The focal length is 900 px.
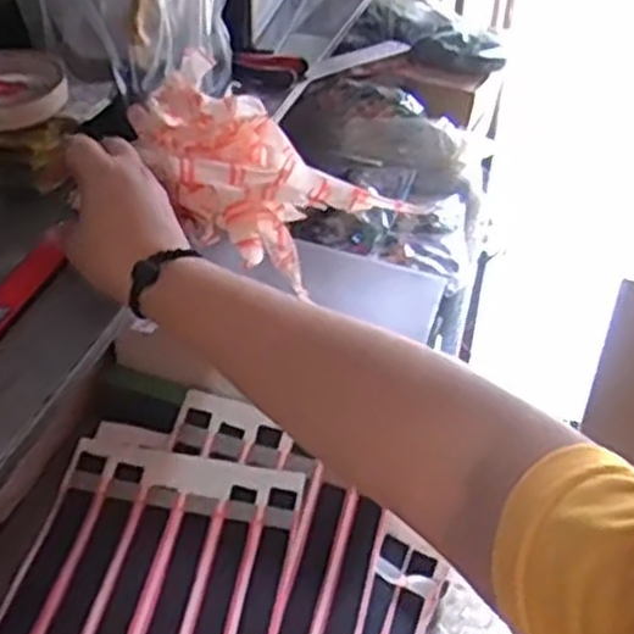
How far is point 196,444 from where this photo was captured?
2.747 feet

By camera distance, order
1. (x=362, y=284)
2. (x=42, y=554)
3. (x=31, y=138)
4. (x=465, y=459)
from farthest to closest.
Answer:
(x=362, y=284)
(x=42, y=554)
(x=31, y=138)
(x=465, y=459)

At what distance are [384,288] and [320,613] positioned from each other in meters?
0.356

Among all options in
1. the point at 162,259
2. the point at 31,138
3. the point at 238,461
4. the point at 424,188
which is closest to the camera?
the point at 162,259

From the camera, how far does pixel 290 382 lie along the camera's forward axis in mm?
472

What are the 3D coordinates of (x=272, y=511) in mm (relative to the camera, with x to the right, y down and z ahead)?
(-39, 166, 796)

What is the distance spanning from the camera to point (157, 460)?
0.830 meters

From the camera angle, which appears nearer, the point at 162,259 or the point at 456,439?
the point at 456,439

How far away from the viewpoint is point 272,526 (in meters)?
0.788

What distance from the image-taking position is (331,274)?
96.8 cm

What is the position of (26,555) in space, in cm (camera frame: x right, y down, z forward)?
(-23.4, 19.0, 74.3)

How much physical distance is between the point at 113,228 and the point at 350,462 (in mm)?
202

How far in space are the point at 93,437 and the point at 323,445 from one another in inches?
16.91

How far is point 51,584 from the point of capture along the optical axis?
72.5cm

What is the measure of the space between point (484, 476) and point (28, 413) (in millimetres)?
240

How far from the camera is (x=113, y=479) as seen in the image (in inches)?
32.08

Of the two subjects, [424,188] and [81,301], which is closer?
[81,301]

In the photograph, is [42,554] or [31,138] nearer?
[31,138]

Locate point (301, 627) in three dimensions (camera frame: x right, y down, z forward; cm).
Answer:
(-1.2, 23.7, 71.9)

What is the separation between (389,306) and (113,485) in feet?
1.094

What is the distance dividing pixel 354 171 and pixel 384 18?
12.23 inches

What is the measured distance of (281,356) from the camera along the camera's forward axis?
472mm

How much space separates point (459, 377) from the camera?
1.456 ft
